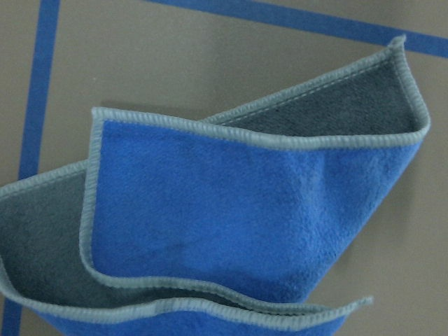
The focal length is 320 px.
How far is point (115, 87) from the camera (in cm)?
17.1
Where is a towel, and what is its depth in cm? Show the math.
Position in the image: (246, 199)
Edges: (80, 232), (414, 154)
Apparent size = √((414 - 80)² + (232 - 154)²) = 343 px
Physical size ≈ 16.7 cm
Depth = focal length × physical size / apparent size = 320 × 16.7 / 343 = 15.6 cm
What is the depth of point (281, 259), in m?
0.162
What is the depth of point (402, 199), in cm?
18.1
